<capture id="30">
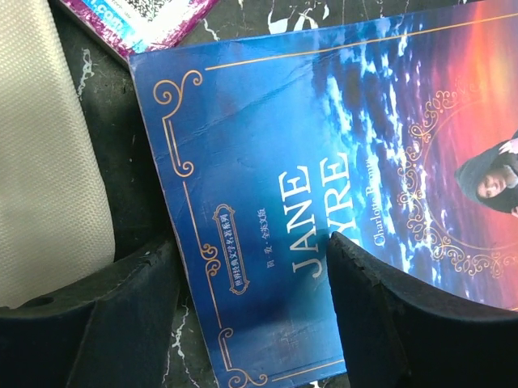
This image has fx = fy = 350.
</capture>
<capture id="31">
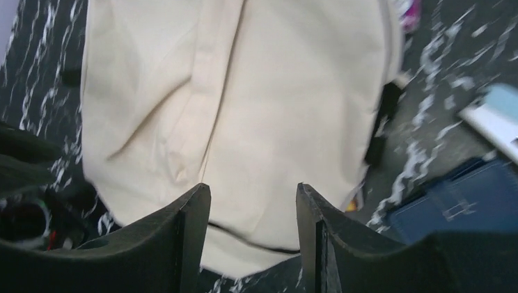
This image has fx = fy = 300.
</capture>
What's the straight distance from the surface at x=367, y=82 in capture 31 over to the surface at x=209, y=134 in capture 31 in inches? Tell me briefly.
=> Straight line: 6.6 inches.
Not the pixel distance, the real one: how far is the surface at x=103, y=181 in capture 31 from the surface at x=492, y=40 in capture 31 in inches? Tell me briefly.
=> About 18.5 inches, straight-line.
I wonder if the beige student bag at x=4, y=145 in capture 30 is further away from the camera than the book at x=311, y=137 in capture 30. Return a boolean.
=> False
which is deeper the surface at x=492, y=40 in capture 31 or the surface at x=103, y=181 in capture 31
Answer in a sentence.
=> It's the surface at x=103, y=181 in capture 31.
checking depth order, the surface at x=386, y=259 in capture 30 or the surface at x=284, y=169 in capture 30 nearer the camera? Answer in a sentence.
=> The surface at x=284, y=169 in capture 30 is the nearer one.
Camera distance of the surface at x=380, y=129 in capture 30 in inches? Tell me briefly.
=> Approximately 5.7 inches.
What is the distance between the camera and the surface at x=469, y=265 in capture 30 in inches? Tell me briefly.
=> Looks like 6.3 inches.
